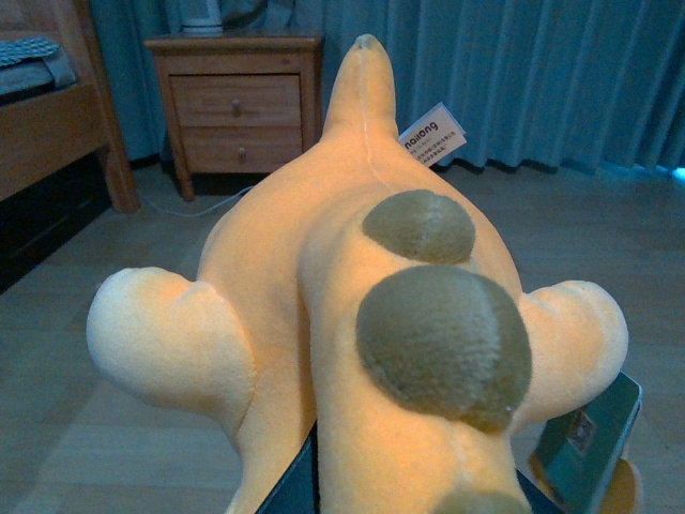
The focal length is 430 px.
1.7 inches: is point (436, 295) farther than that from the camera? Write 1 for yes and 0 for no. 1
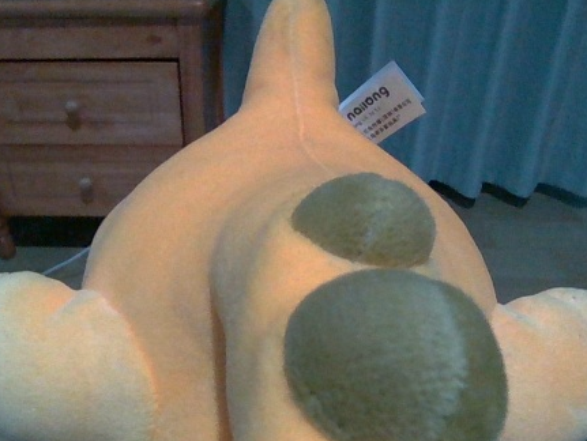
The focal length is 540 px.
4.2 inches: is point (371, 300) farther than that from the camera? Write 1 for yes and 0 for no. 0
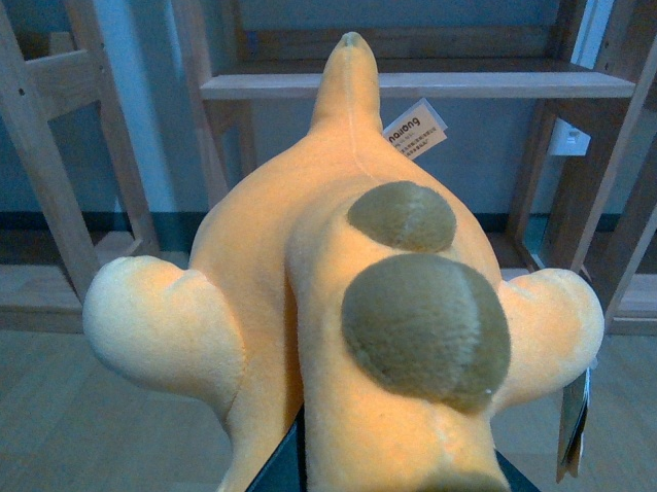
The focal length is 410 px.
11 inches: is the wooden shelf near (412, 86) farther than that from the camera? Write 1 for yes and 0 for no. 1
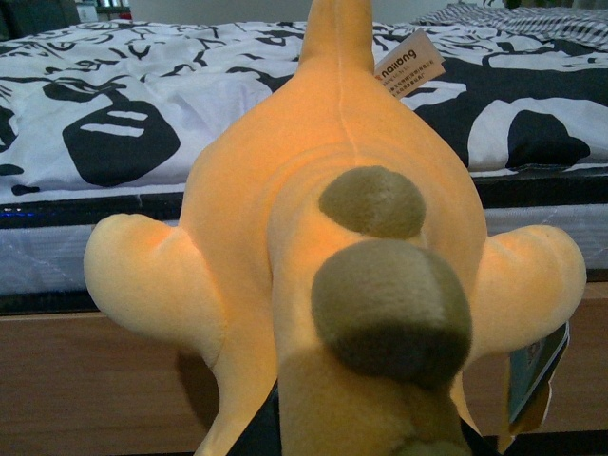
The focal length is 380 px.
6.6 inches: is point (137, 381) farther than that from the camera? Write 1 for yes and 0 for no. 1
